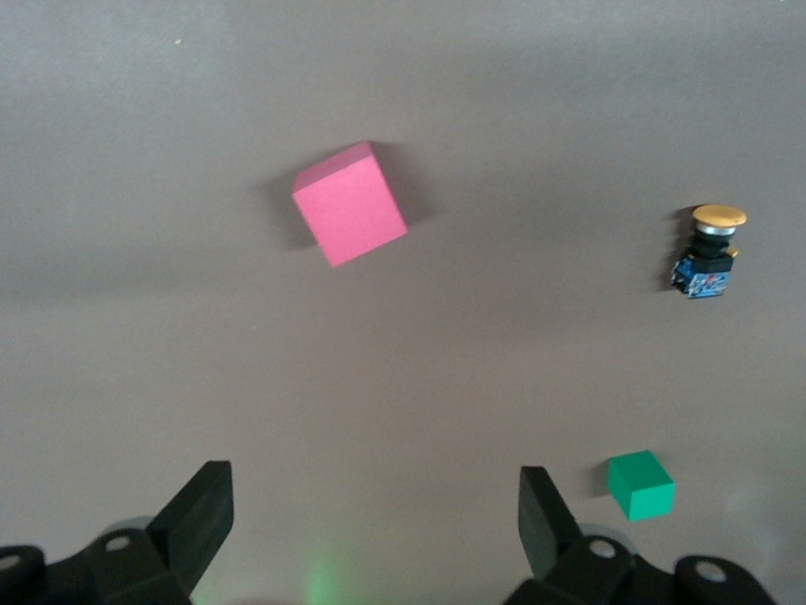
- If a sheet slid horizontally across the camera's lens and covered the pink cube at (343, 195) before the green cube at (639, 484), which side did it come in from, left or right?
- Left
- Suppose a hand passes sideways just in front of the lens, blocking the green cube at (639, 484) earlier than the pink cube at (343, 195). From which side, left or right, did it enter?
- Right
- Using top-left origin pixel coordinates, which of the pink cube at (343, 195) or the green cube at (639, 484) has the minimum vertical coordinate?
- The pink cube
- Pushing a blind up over this picture from the bottom, which disappears first: the green cube at (639, 484) or the pink cube at (343, 195)?
- The green cube
- First claim: the pink cube at (343, 195) is nearer the camera than the green cube at (639, 484). Second claim: the green cube at (639, 484) is nearer the camera than the pink cube at (343, 195). Which is true, the first claim or the second claim?
- The first claim
